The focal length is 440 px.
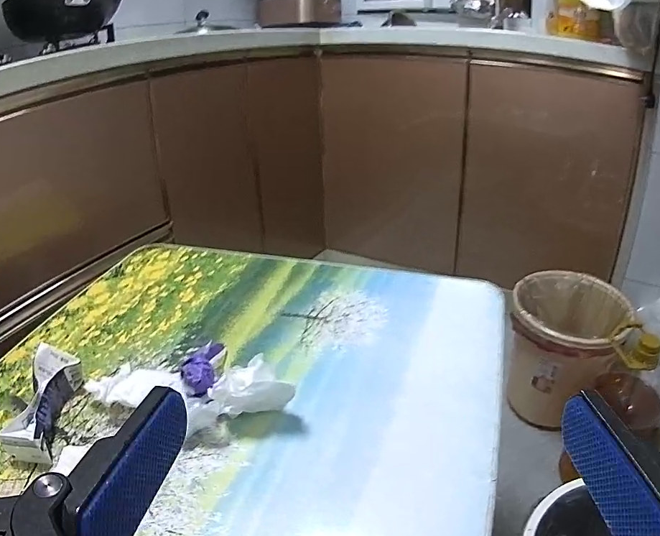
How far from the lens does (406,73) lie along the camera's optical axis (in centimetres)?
109.2

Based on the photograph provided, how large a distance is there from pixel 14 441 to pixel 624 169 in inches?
48.44

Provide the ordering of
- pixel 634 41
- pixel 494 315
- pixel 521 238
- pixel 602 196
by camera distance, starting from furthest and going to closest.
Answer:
pixel 521 238
pixel 602 196
pixel 634 41
pixel 494 315

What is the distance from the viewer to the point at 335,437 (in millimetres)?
359

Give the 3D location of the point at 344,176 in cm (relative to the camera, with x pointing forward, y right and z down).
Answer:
(133.9, 4.2, -28.0)

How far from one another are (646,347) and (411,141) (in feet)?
2.700

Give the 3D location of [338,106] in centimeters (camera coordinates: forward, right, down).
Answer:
(124.3, 1.9, -47.3)

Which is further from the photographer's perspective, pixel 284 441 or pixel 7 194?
pixel 7 194

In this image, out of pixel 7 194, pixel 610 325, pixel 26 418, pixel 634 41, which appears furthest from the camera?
pixel 610 325

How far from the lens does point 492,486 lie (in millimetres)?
297

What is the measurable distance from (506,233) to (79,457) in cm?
111.1

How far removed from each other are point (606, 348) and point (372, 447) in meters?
0.576

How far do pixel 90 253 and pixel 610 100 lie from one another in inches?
46.05

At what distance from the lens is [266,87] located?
105.7 cm

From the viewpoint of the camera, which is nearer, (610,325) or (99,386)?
(99,386)

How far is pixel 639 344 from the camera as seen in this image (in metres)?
0.582

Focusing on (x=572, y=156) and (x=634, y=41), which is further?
(x=572, y=156)

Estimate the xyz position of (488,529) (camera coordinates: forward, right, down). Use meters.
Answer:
(0.262, 0.109, 0.189)

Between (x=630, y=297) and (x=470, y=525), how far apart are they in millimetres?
839

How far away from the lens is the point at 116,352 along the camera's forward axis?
475mm

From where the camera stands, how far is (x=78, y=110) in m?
0.649

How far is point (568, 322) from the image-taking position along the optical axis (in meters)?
0.926

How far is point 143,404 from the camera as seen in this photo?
0.099 metres
